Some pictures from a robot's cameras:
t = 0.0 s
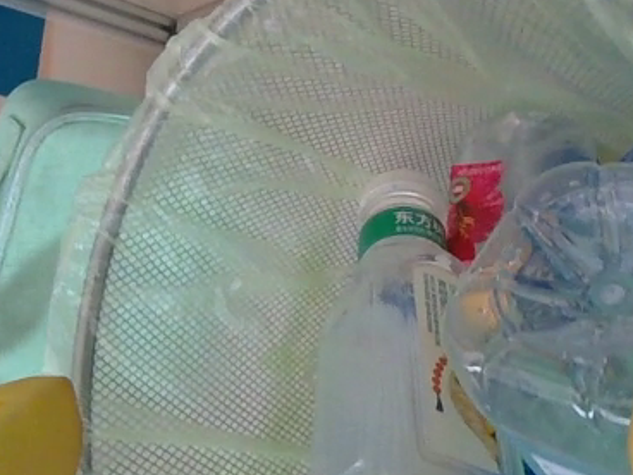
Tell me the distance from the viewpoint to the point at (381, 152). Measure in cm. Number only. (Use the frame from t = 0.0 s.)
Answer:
30.1
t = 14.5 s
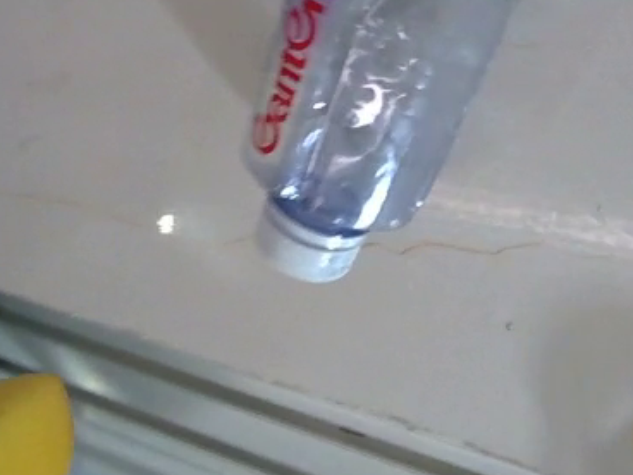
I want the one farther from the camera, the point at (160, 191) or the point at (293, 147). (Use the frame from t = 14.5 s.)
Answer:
point at (160, 191)
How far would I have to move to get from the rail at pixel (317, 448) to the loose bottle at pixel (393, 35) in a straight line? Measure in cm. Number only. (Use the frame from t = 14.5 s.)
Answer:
18.3
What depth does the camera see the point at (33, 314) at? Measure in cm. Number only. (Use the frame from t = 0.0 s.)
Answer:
54.4
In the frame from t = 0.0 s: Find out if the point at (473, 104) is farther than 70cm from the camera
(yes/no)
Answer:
No
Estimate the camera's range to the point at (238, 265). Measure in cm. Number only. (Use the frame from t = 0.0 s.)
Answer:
30.3
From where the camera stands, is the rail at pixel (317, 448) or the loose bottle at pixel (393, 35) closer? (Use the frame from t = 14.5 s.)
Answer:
loose bottle
